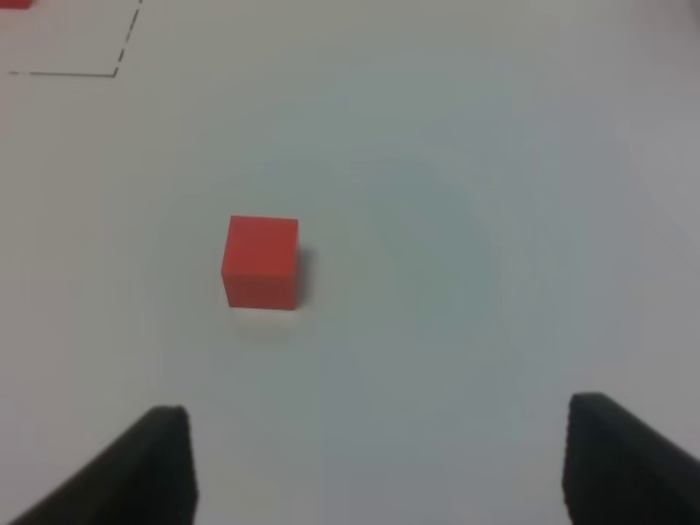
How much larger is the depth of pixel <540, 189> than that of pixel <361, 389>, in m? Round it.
Around 0.09 m, I think.
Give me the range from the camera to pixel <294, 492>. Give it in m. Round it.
I'd say 0.34 m.
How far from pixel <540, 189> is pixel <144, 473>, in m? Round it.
Somewhere around 0.40 m.
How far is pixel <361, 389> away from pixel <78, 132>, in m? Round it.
The distance is about 0.29 m.
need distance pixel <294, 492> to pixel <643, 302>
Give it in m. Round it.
I get 0.24 m.
